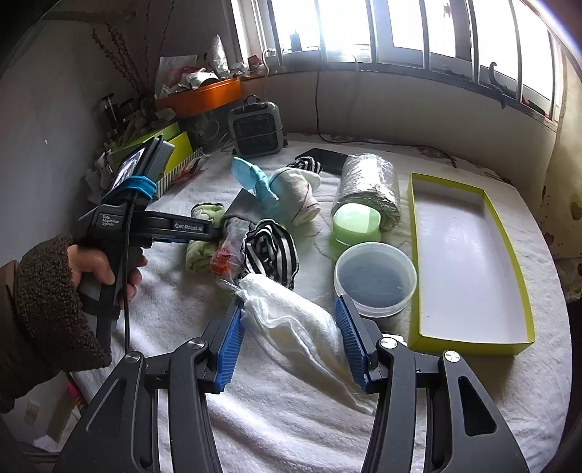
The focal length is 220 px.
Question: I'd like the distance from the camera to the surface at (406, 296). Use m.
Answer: 0.151 m or so.

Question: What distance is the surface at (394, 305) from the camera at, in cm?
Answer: Maybe 14.8 cm.

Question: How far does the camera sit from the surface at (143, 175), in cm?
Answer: It's roughly 15.9 cm from the lens.

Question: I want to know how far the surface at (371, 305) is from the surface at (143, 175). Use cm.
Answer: Looks like 21.5 cm.

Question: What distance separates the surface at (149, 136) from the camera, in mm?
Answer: That's 457 mm.

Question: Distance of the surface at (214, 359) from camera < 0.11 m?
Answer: yes

